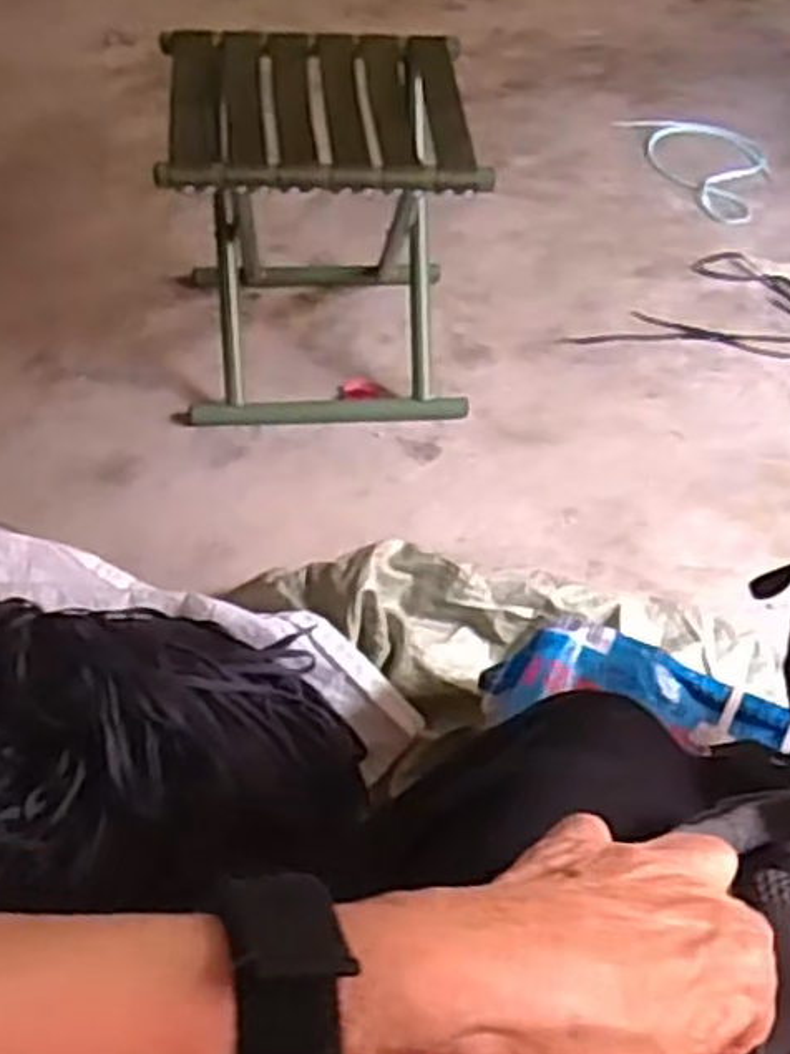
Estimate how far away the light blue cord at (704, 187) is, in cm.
161.5
